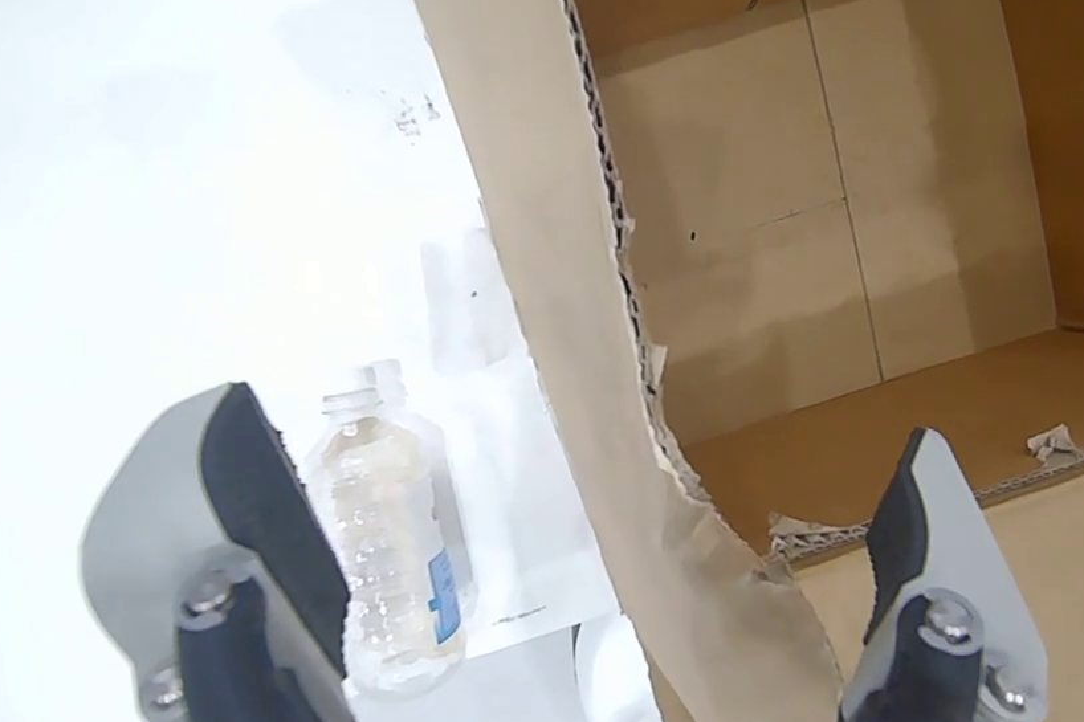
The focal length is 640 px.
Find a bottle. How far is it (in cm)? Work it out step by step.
Location: (371, 478)
Endpoints: (351, 373), (414, 695)
Size in pixels = sqrt((414 - 351)^2 + (695 - 373)^2) = 328 px
Physical size: about 19.3 cm
Depth = focal length * physical size / size in pixels = 640 * 19.3 / 328 = 37.7 cm
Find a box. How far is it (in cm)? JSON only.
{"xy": [990, 70], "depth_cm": 35.2}
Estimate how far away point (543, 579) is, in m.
0.399
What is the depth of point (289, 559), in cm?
9.5
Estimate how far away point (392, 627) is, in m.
0.365
